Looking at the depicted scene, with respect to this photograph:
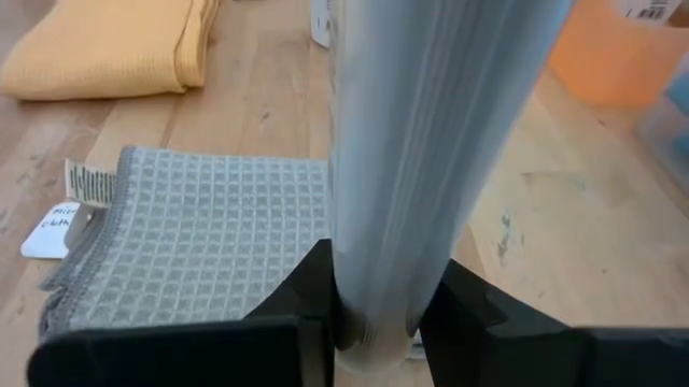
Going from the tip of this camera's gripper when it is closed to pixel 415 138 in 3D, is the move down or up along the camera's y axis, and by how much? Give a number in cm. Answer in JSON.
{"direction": "up", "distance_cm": 2.6}

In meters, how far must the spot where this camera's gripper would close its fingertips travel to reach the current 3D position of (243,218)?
0.09

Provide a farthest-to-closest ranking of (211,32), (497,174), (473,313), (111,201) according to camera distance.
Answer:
1. (211,32)
2. (497,174)
3. (111,201)
4. (473,313)

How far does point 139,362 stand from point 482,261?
0.601ft

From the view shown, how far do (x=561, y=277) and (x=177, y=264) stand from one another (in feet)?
0.64

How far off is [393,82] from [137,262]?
0.15 metres

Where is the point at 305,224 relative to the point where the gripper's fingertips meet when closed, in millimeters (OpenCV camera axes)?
(-31, -5, 64)

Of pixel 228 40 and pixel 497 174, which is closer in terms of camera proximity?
pixel 497 174

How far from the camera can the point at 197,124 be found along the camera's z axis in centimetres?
24.4

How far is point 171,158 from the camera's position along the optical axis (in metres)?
0.19

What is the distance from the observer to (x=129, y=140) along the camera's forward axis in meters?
0.23

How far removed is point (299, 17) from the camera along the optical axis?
0.35 meters

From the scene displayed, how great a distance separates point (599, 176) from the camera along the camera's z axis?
0.771ft

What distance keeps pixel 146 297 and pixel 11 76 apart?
20.7 cm

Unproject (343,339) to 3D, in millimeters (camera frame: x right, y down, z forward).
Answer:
(-1, 34, 83)

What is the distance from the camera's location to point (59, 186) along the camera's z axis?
20.4cm

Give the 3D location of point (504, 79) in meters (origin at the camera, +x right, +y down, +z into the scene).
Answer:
(0.019, -0.014, 0.043)

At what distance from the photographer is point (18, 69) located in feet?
0.77

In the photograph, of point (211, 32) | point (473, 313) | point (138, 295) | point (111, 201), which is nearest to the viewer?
point (473, 313)

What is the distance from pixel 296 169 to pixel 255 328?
159mm

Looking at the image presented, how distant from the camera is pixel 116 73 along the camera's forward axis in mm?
238

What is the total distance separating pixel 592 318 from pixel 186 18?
0.34 metres

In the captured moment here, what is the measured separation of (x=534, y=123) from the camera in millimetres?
267

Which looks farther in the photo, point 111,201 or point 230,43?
point 230,43

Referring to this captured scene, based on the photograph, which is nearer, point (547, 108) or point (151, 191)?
point (151, 191)

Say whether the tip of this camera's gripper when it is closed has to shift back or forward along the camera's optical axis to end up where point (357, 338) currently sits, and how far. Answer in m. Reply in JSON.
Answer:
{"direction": "back", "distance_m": 0.029}

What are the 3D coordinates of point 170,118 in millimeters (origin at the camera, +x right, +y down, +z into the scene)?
(-124, -55, 245)
